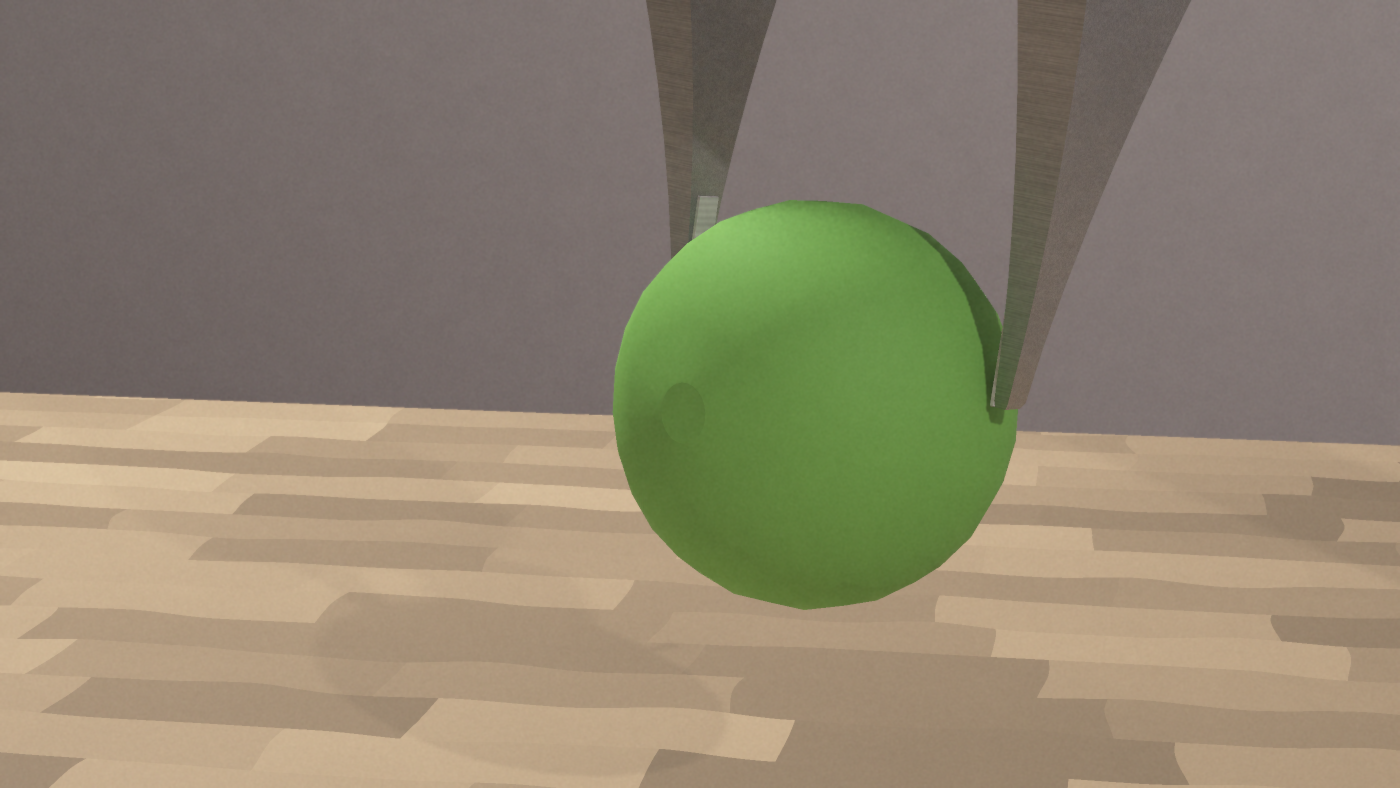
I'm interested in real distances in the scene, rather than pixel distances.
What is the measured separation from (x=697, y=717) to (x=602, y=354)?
282.5 centimetres

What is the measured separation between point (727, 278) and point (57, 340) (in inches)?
138.54

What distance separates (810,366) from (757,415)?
0.01 metres

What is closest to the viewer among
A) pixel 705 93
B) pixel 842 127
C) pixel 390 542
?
pixel 705 93

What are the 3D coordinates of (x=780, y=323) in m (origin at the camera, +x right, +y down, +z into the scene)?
(0.014, -0.012, 0.425)

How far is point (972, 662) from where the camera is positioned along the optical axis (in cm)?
59.9

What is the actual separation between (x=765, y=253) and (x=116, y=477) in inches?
16.11

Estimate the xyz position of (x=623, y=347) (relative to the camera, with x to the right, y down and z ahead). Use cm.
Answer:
(-1.4, -0.9, 45.2)

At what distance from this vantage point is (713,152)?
1.580ft

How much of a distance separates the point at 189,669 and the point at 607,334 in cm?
278.0

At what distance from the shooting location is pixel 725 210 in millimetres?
3254

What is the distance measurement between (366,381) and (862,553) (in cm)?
317.1

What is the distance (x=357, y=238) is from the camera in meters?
3.52

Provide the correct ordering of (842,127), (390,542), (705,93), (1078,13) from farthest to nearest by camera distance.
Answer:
(842,127)
(390,542)
(705,93)
(1078,13)

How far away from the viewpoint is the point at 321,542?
0.71 m

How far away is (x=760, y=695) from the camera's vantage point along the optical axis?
57.5 centimetres

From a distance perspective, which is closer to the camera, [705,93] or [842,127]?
[705,93]

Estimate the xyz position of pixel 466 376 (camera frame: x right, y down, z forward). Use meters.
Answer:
(-0.335, -0.025, 3.483)

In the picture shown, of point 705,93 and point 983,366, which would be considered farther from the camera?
point 705,93

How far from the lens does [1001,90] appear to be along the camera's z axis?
3.06 m

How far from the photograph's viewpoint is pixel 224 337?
144.08 inches

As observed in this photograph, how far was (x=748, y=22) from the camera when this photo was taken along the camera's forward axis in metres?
0.48
